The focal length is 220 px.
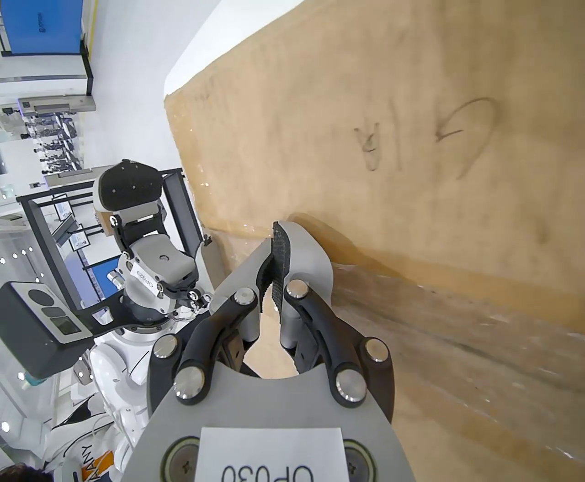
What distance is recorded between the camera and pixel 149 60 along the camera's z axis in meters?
1.768

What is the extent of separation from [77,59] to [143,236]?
15.888 feet

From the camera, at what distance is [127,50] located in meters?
2.004

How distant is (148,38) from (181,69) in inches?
78.44

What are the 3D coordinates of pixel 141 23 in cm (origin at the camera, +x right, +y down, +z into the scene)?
(-110.9, -173.4, 165.5)

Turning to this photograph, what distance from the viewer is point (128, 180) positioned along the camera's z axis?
18.0 cm

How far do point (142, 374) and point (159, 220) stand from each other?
0.639 feet

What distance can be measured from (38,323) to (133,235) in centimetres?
8.9

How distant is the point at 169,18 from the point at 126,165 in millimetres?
1943

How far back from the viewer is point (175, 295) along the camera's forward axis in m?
0.187

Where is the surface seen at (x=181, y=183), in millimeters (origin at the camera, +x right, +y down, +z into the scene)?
(-587, -311, 1328)

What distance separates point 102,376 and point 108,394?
0.031 meters

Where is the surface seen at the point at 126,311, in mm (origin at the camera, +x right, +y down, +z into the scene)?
(-151, 77, 218)

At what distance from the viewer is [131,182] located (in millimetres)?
183

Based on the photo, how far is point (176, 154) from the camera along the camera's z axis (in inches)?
79.60

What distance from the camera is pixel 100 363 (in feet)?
0.805

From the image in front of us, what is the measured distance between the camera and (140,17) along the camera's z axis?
1637mm

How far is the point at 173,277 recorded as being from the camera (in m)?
0.190
